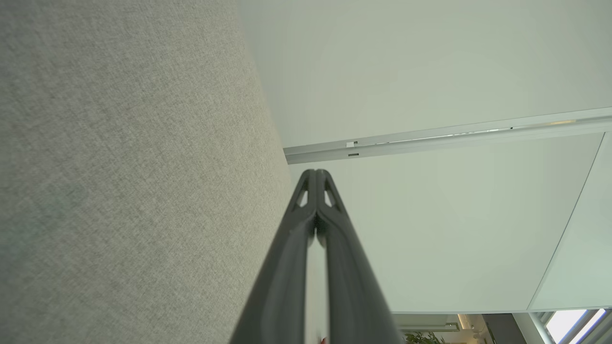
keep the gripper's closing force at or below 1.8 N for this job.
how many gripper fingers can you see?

two fingers

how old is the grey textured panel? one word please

unknown

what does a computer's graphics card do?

it handles the calculations for drawing images and video on the screen.

Estimate depth: the metal rail near 431,136.

0.706 meters.

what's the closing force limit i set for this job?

the closing force limit is 1.8 N.

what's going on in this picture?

a dark two-fingered gripper points up past a grey textured surface on the left and smooth white panels on the right.

